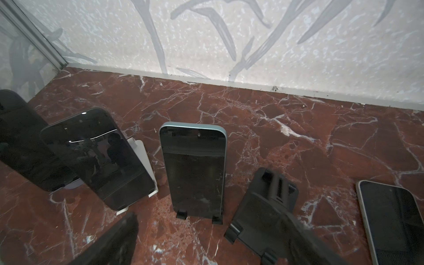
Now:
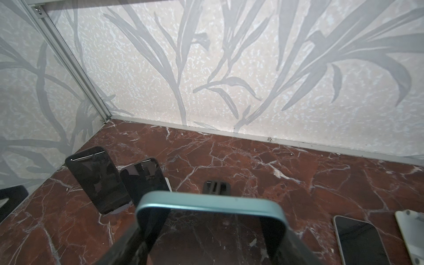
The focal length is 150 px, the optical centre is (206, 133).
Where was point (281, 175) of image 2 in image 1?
[291, 133]
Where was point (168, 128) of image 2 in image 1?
[143, 77]
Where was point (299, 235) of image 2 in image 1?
[313, 206]
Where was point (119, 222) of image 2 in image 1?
[78, 198]
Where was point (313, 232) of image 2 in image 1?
[331, 201]
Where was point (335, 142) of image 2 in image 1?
[358, 90]
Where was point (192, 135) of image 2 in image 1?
[175, 85]
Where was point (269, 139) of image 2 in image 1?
[275, 88]
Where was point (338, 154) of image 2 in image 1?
[363, 104]
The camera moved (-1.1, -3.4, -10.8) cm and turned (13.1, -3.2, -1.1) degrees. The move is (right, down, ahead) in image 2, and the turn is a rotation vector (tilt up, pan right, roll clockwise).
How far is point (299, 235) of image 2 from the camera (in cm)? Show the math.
Same point in image 1: (313, 206)
Lens distortion: small, but non-square pixels can throw off triangulation
Depth by eye ~ 30.5 cm
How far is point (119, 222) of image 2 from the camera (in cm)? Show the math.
Same point in image 1: (78, 198)
Lens distortion: small, but non-square pixels can throw off triangulation
Depth by eye ~ 35.9 cm
